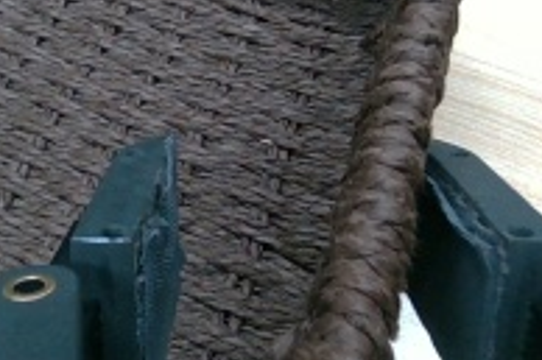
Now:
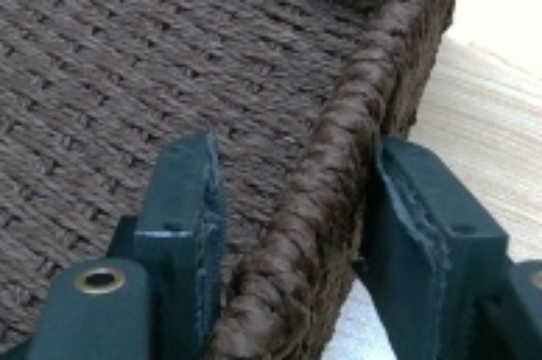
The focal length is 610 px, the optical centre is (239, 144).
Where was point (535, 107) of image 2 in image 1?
[534, 92]
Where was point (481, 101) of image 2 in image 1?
[479, 87]
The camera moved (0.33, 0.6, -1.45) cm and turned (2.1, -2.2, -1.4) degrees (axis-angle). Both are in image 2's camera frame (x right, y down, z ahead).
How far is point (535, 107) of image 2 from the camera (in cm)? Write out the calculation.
Match in image 1: (534, 92)
Lens distortion: small
With the camera's turn undone = (534, 92) rotated by (-2.1, 2.2, 1.4) degrees = (564, 121)
Shift in x = 564 - 535 = 29 px
Pixels from centre = 564 - 239 = 325 px
Depth = (focal length * move right - pixels from centre * move ahead) / shift = (610 * 0.33 - 325 * (-1.45)) / 29 = (201.3 - (-471.25)) / 29 = 672.55 / 29 = 23.2 cm
